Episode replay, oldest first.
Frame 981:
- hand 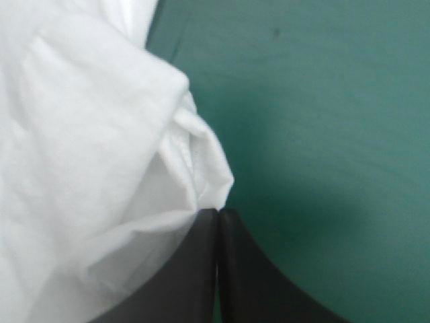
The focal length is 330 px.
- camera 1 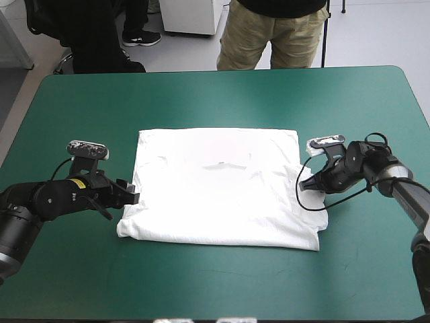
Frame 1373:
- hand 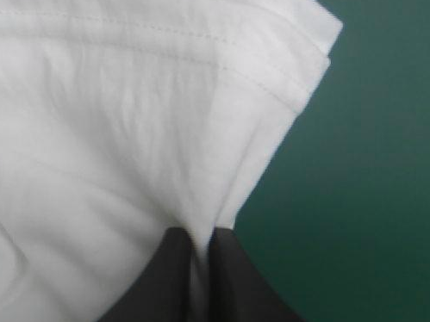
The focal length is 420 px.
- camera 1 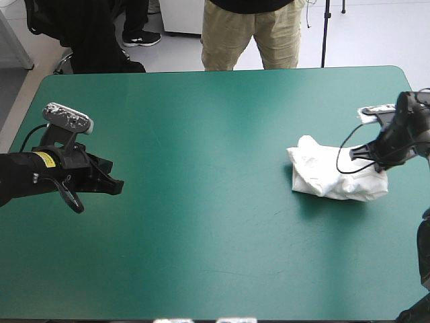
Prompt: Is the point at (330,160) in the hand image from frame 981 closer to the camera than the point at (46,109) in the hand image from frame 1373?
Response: Yep.

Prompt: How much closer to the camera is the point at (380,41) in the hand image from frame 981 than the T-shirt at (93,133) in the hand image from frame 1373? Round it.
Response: 2 cm.

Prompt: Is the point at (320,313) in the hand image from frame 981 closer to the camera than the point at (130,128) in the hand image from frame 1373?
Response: Yep.

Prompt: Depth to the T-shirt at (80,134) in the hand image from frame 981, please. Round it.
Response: 13 cm.

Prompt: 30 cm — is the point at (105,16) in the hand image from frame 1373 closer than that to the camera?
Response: Yep.

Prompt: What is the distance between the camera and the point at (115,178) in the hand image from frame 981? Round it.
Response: 13 cm.

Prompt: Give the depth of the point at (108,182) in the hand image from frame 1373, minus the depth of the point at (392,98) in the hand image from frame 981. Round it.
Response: 2 cm.

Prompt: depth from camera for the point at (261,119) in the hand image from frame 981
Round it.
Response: 13 cm.

